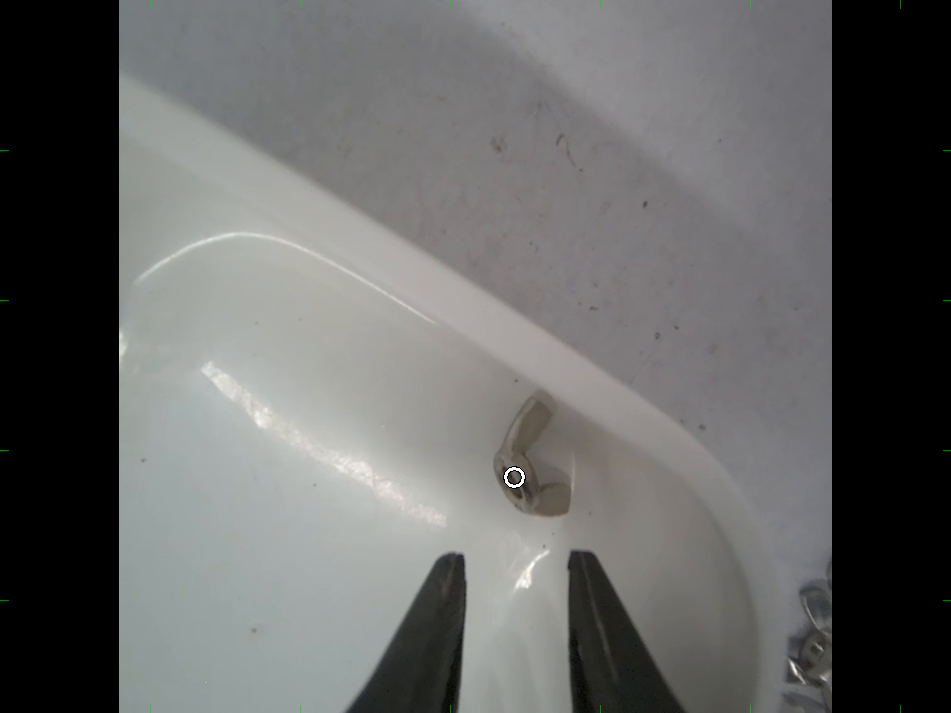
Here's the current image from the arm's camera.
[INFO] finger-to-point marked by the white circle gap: 32 mm
